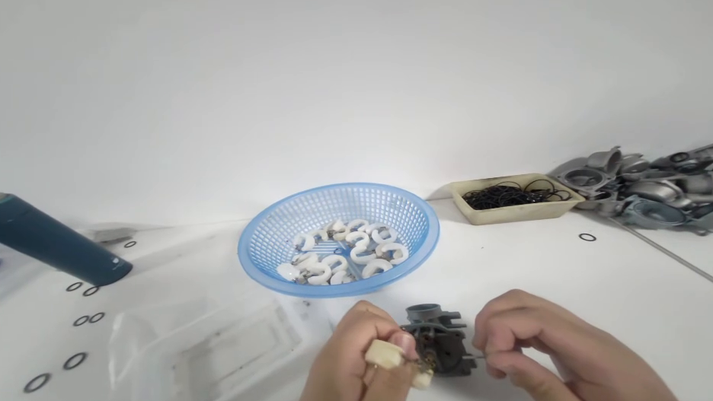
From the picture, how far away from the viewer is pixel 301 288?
247 millimetres

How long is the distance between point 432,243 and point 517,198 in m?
0.257

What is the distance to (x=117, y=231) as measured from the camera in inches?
20.74

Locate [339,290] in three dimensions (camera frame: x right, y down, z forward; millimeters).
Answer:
(-18, 126, 248)

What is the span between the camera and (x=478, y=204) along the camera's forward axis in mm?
458

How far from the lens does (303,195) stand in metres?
0.444

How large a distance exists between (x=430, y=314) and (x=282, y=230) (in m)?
0.289

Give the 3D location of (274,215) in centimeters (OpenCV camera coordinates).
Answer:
(-14.2, 3.5, 40.7)

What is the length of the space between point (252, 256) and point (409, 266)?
0.207m

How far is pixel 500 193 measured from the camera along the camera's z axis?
1.485 ft

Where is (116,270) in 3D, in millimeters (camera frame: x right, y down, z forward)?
(-444, 170, 417)

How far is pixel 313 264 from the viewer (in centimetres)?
35.8

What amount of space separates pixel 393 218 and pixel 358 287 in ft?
0.682

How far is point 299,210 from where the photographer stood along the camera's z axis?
1.458 ft

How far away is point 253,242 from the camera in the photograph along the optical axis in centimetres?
34.4

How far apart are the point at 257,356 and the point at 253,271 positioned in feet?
0.428

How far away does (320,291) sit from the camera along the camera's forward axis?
0.248 meters

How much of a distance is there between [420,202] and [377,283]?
0.569 feet
